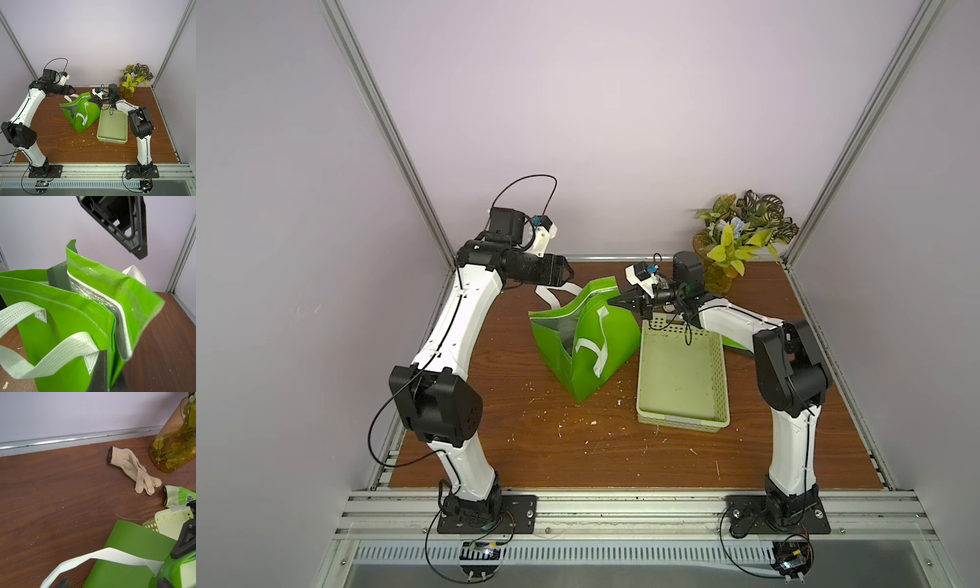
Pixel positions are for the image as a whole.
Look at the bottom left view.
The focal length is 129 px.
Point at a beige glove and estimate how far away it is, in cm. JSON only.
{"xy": [132, 470], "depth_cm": 45.7}
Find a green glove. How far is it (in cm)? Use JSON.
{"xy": [178, 498], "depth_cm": 49.0}
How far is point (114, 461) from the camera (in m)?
0.44
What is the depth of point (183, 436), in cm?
40.7
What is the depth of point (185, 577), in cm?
42.9
